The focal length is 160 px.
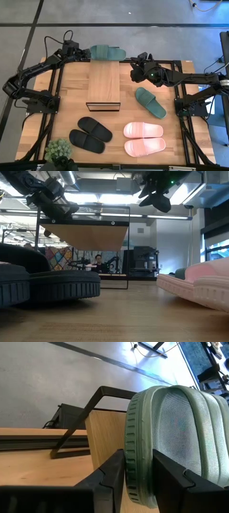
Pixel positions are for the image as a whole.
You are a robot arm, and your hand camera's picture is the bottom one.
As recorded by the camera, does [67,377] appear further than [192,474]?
Yes

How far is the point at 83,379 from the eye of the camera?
1.45 m

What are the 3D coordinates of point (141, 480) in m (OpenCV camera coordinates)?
(0.016, 0.031, 0.088)

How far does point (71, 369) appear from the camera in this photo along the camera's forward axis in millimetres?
1415

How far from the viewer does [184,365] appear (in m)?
3.19

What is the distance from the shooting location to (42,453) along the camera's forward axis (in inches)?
10.16

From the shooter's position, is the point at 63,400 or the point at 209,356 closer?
the point at 63,400

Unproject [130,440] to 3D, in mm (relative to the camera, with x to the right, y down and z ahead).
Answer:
(10, 8, 96)

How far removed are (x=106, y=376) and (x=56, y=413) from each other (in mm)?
1074

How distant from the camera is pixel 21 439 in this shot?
23.6 cm

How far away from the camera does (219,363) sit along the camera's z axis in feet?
5.97

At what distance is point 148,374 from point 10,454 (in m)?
2.29

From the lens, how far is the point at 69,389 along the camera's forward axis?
4.283 ft

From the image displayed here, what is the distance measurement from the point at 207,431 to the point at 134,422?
0.219 feet

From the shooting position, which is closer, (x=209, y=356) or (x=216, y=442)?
(x=216, y=442)

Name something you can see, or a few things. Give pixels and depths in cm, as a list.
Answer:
- held slide (181, 444): 12.9 cm

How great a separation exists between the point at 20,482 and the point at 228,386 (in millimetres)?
2147

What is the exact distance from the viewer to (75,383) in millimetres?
1379
